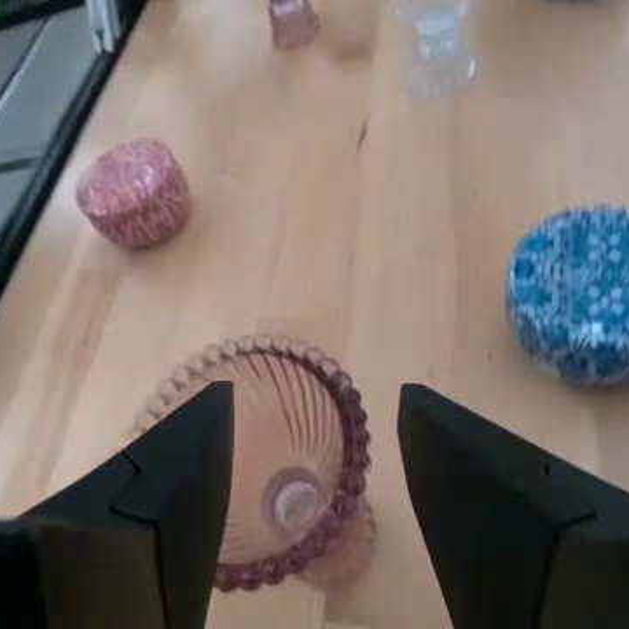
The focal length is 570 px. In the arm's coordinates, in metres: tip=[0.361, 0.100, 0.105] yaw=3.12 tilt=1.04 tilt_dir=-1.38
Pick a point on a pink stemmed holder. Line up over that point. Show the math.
Pink stemmed holder: pixel (297, 472)
Spot straight below the gripper: (362, 468)
Gap right in the picture ≈ -0.022 m
Gap up in the picture ≈ 0.010 m
Picture right, in the arm's axes = (cos(yaw), sin(yaw)) = (cos(3.12), sin(3.12)) = (-1.000, 0.022)
Picture up, in the arm's axes = (-sin(yaw), cos(yaw)) = (-0.022, -1.000)
Move = gap right * picture right + gap up * picture up = -0.022 * (-1.000, 0.022) + 0.010 * (-0.022, -1.000) = (0.022, -0.010) m
New position = tip + move = (0.361, 0.100) + (0.022, -0.010) = (0.383, 0.090) m
Distance to move = sqrt(0.022^2 + (-0.010)^2) = 0.024 m
Already lined up (within 0.02 m)? 0.024 >= 0.02, so no
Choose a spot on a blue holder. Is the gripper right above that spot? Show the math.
Blue holder: pixel (608, 269)
Spot straight below the gripper: (362, 468)
Gap right in the picture ≈ 0.083 m
Gap up in the picture ≈ 0.078 m
Picture right, in the arm's axes = (cos(yaw), sin(yaw)) = (cos(3.12), sin(3.12)) = (-1.000, 0.022)
Picture up, in the arm's axes = (-sin(yaw), cos(yaw)) = (-0.022, -1.000)
Move = gap right * picture right + gap up * picture up = 0.083 * (-1.000, 0.022) + 0.078 * (-0.022, -1.000) = (-0.085, -0.076) m
New position = tip + move = (0.361, 0.100) + (-0.085, -0.076) = (0.276, 0.024) m
Distance to move = sqrt((-0.085)^2 + (-0.076)^2) = 0.114 m
Lined up (within 0.02 m)? 0.114 >= 0.02, so no
